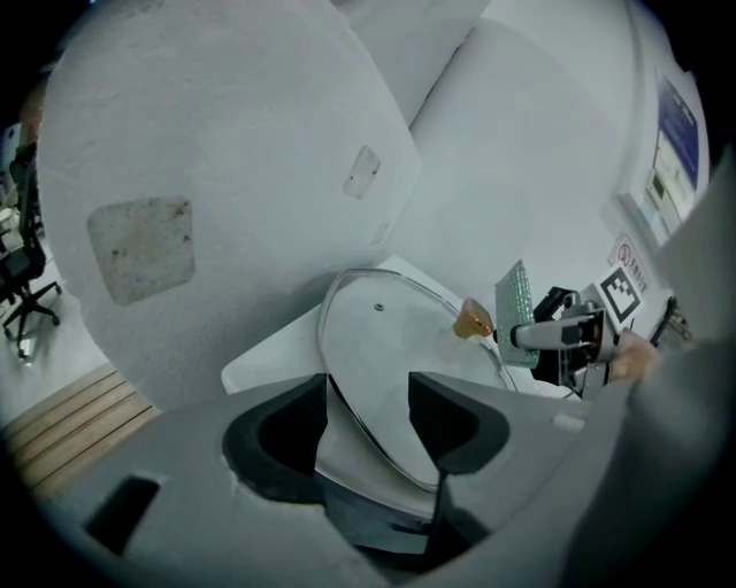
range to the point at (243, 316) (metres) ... 0.147
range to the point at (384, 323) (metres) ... 0.200
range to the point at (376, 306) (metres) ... 0.217
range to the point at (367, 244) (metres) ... 0.337
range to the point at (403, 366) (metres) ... 0.160
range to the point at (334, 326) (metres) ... 0.156
